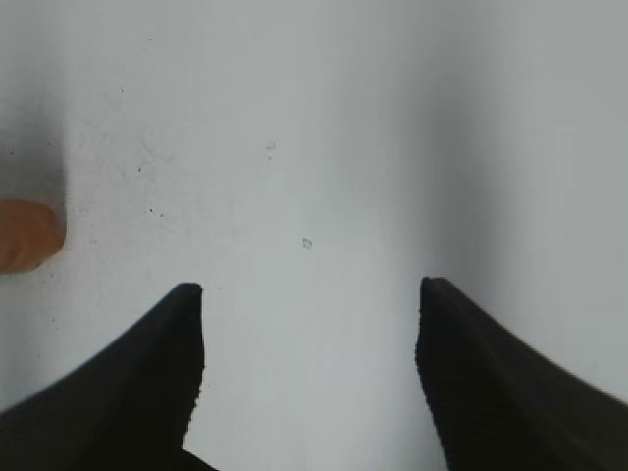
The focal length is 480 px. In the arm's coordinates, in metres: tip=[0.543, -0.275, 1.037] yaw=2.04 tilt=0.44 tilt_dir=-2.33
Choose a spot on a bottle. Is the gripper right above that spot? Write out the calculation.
Bottle: pixel (31, 231)
Where the gripper would land: (356, 245)
Error right in the picture ≈ -0.244 m
Error up in the picture ≈ 0.013 m
Picture right, in the arm's axes = (cos(yaw), sin(yaw)) = (cos(2.04), sin(2.04)) = (-0.452, 0.892)
Picture up, in the arm's axes = (-sin(yaw), cos(yaw)) = (-0.892, -0.452)
Move = error right × picture right + error up × picture up = -0.244 × (-0.452, 0.892) + 0.013 × (-0.892, -0.452) = (0.099, -0.224) m
Goal = tip + move = (0.543, -0.275) + (0.099, -0.224) = (0.642, -0.499) m
Distance to move = √(0.099² + (-0.224)²) = 0.245 m
Lined up (within 0.02 m)? 0.245 ≥ 0.02, so no
